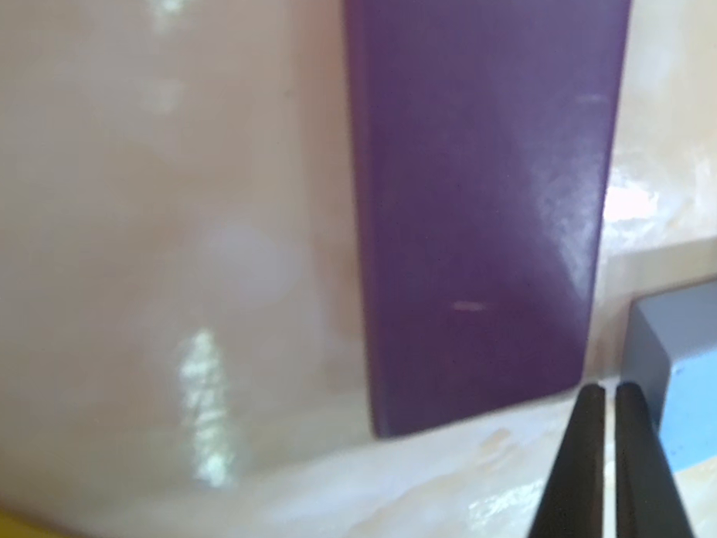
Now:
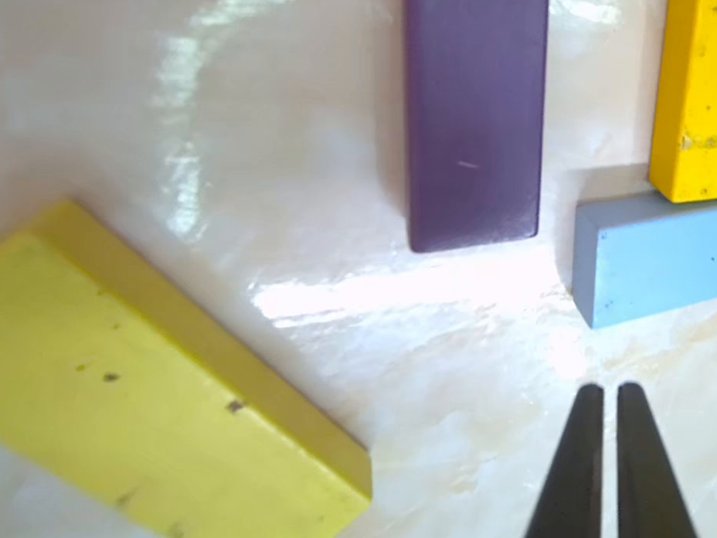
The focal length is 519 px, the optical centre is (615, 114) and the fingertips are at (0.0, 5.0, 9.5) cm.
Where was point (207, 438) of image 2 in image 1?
out of view
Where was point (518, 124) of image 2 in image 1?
[560, 234]
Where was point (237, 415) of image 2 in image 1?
out of view
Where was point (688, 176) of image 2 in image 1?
out of view
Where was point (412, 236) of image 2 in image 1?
[377, 419]
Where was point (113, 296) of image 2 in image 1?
out of view
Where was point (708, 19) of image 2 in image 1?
out of view
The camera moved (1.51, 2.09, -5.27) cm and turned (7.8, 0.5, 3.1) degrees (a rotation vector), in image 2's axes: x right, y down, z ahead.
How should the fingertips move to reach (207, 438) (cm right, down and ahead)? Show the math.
In image 1: out of view, so can't triangulate
Depth by eye ≈ 10.7 cm
Right of the camera ≈ -8.4 cm
Down from the camera ≈ 6.3 cm
From the fingertips = (right, down, depth) − fingertips = (-8.4, 6.3, 10.7) − (0.0, 5.0, 9.5) = (-8.4, 1.3, 1.2) cm
If I closed now, would that point be between the fingertips? no
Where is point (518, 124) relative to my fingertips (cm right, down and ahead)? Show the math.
In image 1: (560, 234)
Lens distortion: small
Corrected for the turn = (560, 234) rotated by (-7.8, -0.5, -3.1) degrees = (562, 315)
Parallax in y = 315 − 124 = 191 px
Pixels from centre = 315 − 114 = 201 px
Depth = (focal length × move down − pixels from centre × move ahead) ÷ parallax = (519 × 2.09 − 201 × (-5.27)) ÷ 191 = (1084.71 − (-1059.27)) ÷ 191 = 2143.98 ÷ 191 = 11.2 cm
Right of the camera = (x − centre x) × depth ÷ focal length = (518 − 615) × 11.2 ÷ 519 = -2.1 cm
Down from the camera = (y − centre y) × depth ÷ focal length = (124 − 114) × 11.2 ÷ 519 = 0.2 cm
From the fingertips = (right, down, depth) − fingertips = (-2.1, 0.2, 11.2) − (0.0, 5.0, 9.5) = (-2.1, -4.8, 1.7) cm
If I closed now, would that point be between the fingertips? no
